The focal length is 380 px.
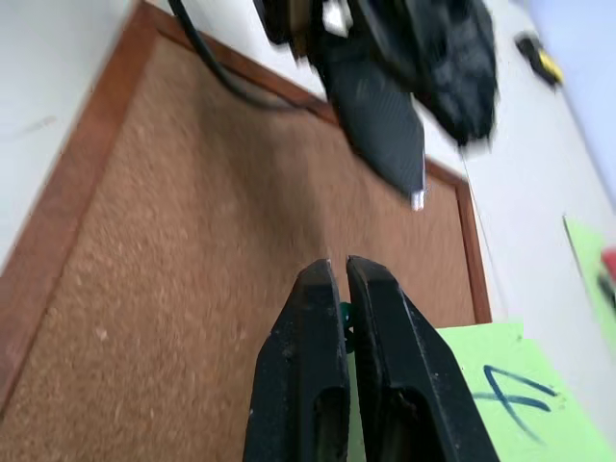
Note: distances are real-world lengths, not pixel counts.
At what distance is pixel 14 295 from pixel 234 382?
90mm

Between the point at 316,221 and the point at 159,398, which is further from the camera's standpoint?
the point at 316,221

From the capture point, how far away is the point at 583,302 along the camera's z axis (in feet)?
1.34

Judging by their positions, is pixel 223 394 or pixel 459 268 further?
pixel 459 268

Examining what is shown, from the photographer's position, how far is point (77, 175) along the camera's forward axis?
15.9 cm

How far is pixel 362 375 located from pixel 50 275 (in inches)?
4.92

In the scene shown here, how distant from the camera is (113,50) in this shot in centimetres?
19.4

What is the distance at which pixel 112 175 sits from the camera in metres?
0.17

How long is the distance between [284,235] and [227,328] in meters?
0.06

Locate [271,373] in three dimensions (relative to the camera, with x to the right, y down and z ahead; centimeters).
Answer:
(-0.5, 2.4, 6.4)

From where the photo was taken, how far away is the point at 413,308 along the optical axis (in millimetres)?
76

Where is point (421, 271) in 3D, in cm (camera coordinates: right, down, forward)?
(8.4, 3.0, 27.0)

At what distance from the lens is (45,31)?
0.18 metres

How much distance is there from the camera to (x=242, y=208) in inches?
7.91

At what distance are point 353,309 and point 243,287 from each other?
4.23 inches

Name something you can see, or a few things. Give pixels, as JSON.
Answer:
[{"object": "small green pushpin", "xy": [344, 312]}]

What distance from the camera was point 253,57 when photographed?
258 millimetres

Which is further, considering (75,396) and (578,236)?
(578,236)
